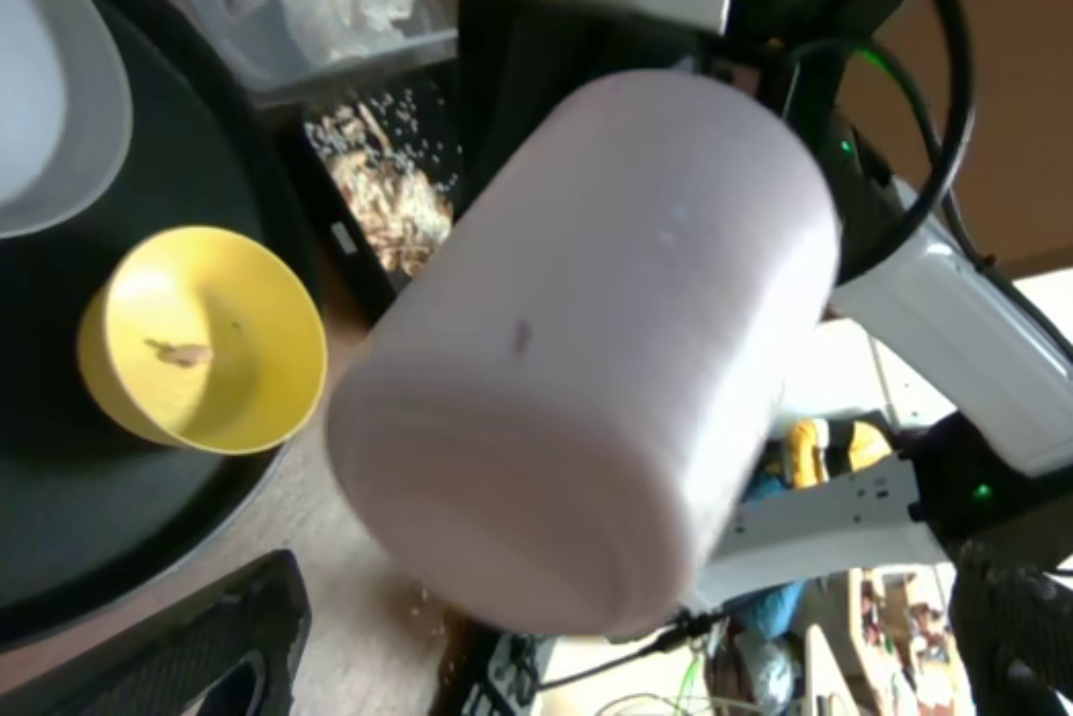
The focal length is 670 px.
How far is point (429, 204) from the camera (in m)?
0.601
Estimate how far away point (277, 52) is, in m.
0.472
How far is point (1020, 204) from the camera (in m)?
0.884
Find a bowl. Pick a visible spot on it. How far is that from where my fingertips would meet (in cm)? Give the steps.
Where the fingertips would meet: at (626, 583), depth ≈ 9.5 cm
Bowl: at (202, 345), depth ≈ 37.6 cm
Forward = object depth - fingertip depth = 37.6 - 9.5 = 28.1 cm
Right of the fingertips ≈ -24.4 cm
Down from the fingertips ≈ -3.5 cm
Distance = √(forward² + right² + down²) = √(28.1² + (-24.4)² + (-3.5)²) = 37.4 cm
